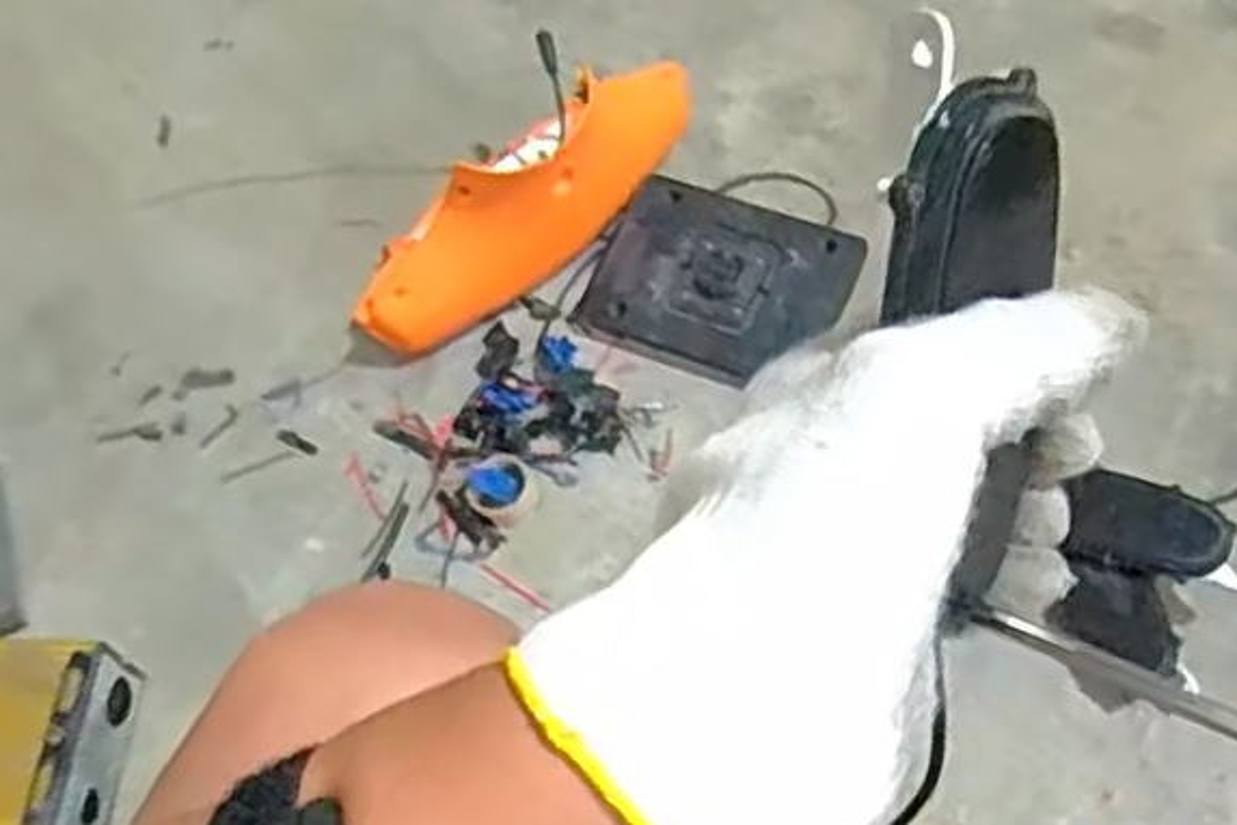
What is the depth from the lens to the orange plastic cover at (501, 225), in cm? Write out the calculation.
Edges: (354, 325), (688, 74)
Real size parallel to the image plane ≈ 29.4 cm
Apparent size = √((688 - 354)² + (325 - 74)²) = 418 px
Focal length ≈ 1300 px
Distance from the camera = focal length · real size / apparent size = 1300 · 29.4 / 418 = 91.4 cm
